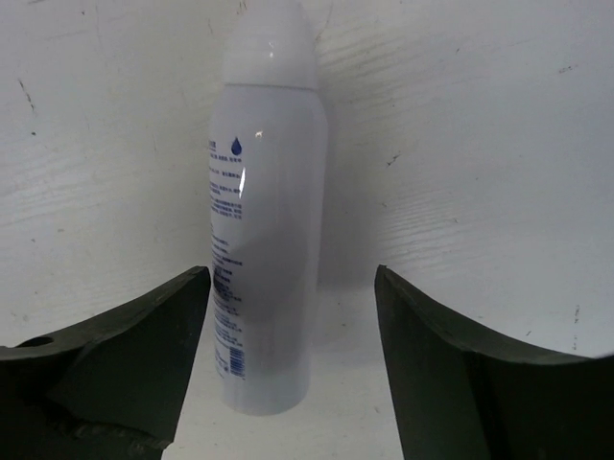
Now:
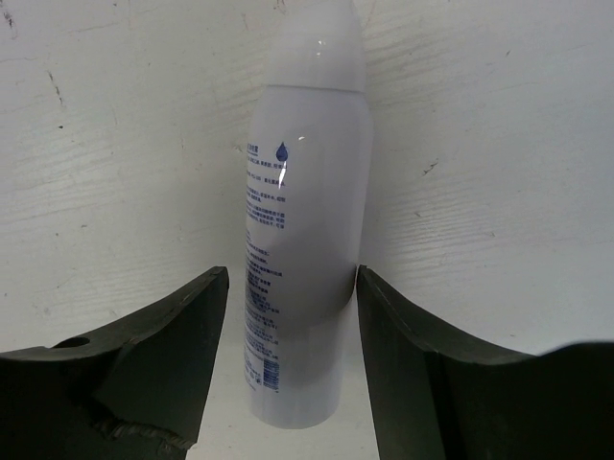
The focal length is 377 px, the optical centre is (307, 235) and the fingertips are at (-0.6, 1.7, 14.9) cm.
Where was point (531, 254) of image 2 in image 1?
[492, 238]
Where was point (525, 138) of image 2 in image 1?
[479, 128]
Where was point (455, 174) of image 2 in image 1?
[416, 165]
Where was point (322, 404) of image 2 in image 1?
[292, 390]
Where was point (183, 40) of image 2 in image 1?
[151, 46]
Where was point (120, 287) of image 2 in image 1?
[99, 290]
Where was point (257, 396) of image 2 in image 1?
[226, 384]
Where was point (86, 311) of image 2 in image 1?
[66, 316]
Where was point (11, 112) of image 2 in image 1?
out of view
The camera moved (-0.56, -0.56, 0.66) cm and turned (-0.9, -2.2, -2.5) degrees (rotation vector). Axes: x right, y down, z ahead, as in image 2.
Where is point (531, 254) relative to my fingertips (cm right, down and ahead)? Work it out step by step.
In image 1: (492, 238)
Lens distortion: small
Corrected for the turn = (492, 238) rotated by (0.9, 2.2, 2.5) degrees = (510, 241)
Shift in x = 510 - 531 = -21 px
Pixels from centre = 510 - 307 = 203 px
Depth = (focal length · move right - pixels from centre · move ahead) / shift = (377 · (-0.56) - 203 · 0.66) / (-21) = (-211.12 - 133.98) / (-21) = -345.1 / (-21) = 16.4 cm
Right of the camera = (x - centre x) · depth / focal length = (531 - 307) · 16.4 / 377 = 9.7 cm
Down from the camera = (y - centre y) · depth / focal length = (254 - 235) · 16.4 / 377 = 0.8 cm
Offset = (right, down, depth) - fingertips = (9.7, 0.8, 16.4) - (-0.6, 1.7, 14.9) = (10.3, -0.9, 1.5) cm
Would closing now pinch that exact spot? no
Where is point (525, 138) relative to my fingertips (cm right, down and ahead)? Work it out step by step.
In image 1: (479, 128)
Lens distortion: small
Corrected for the turn = (479, 128) rotated by (0.9, 2.2, 2.5) degrees = (502, 128)
Shift in x = 502 - 525 = -23 px
Pixels from centre = 502 - 307 = 195 px
Depth = (focal length · move right - pixels from centre · move ahead) / shift = (377 · (-0.56) - 195 · 0.66) / (-23) = (-211.12 - 128.7) / (-23) = -339.82 / (-23) = 14.8 cm
Right of the camera ≈ 8.7 cm
Down from the camera ≈ -3.9 cm
Offset = (right, down, depth) - fingertips = (8.7, -3.9, 14.8) - (-0.6, 1.7, 14.9) = (9.3, -5.6, -0.1) cm
Would closing now pinch that exact spot? no
